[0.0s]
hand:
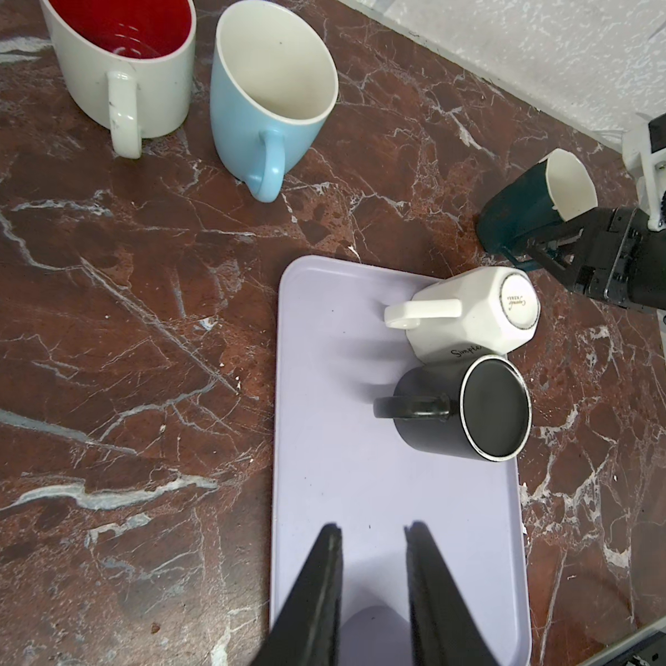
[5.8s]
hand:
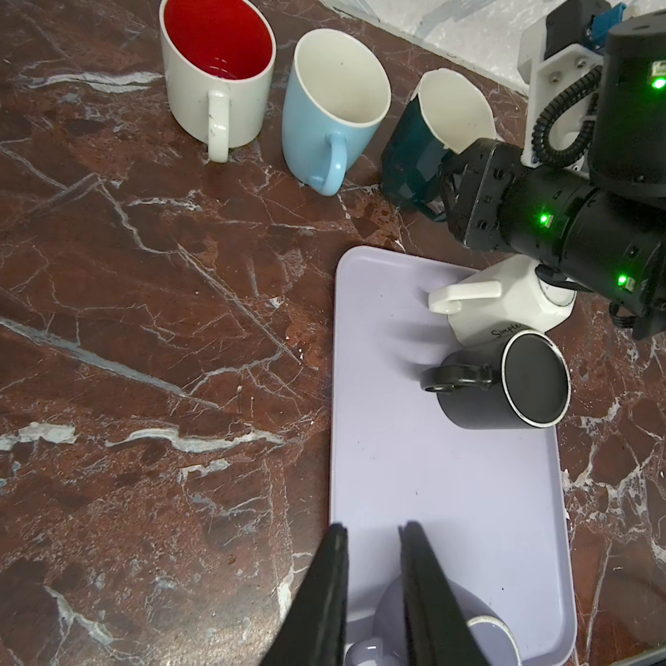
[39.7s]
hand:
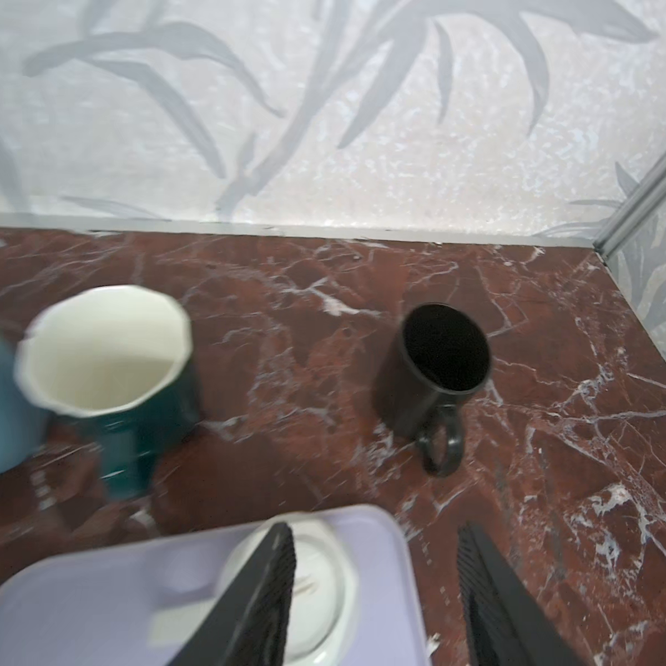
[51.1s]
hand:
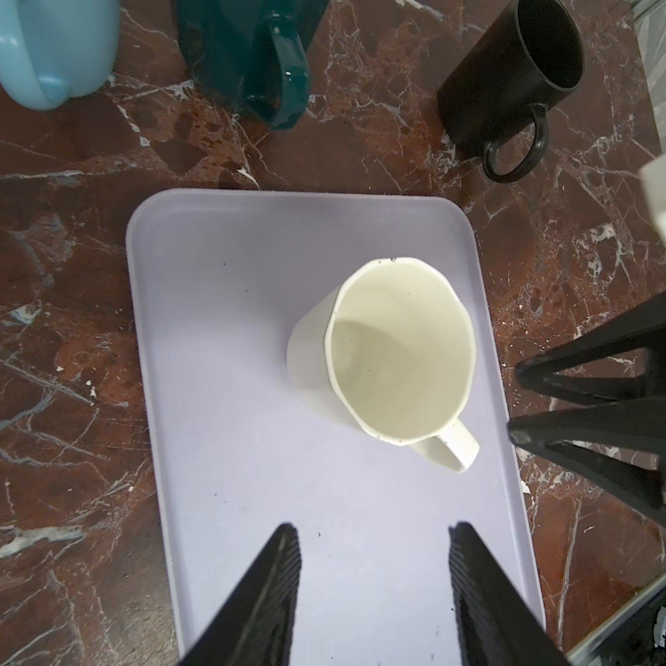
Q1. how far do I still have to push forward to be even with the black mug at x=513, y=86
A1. 286mm.

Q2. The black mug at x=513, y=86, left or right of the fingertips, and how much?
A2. Right: 115mm.

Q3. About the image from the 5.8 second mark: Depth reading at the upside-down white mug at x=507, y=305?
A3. 345mm.

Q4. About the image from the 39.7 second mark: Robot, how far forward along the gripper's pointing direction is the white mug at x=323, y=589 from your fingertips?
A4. 48mm.

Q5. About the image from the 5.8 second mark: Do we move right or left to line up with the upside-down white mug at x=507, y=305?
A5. Right.

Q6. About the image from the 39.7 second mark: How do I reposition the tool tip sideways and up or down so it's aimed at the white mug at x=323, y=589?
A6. Left: 24mm, down: 96mm.

